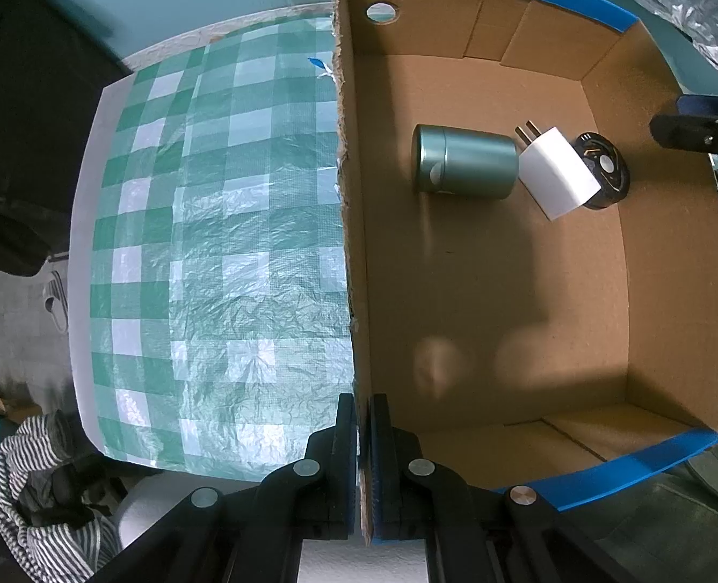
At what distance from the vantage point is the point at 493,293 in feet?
0.690

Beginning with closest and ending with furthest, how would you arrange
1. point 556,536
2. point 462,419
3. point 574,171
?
point 556,536 → point 574,171 → point 462,419

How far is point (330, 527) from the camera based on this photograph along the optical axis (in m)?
0.062

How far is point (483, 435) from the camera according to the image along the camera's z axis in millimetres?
190

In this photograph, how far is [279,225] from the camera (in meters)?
0.219

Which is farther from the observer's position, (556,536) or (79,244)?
(79,244)

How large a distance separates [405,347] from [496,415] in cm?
8.4

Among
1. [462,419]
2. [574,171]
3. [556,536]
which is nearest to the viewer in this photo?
[556,536]

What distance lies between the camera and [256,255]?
21.8 centimetres

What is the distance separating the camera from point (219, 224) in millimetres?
221

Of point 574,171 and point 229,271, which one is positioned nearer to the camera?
point 574,171

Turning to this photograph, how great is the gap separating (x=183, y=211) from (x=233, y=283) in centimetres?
7.4

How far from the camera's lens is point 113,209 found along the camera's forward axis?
225 millimetres

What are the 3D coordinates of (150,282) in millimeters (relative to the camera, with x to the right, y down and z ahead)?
(-164, -10, 221)

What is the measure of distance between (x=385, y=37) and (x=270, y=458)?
0.332m

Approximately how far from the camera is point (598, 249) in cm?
20.9

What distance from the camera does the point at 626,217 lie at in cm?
20.0

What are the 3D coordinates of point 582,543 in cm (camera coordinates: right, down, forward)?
(4.9, 5.3, 4.2)

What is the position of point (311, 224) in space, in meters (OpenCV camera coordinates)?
(-0.032, -0.046, 0.218)

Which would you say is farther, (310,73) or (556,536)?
(310,73)

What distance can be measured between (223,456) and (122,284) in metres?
0.162

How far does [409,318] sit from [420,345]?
0.019 metres

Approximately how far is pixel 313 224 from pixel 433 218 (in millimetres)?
81
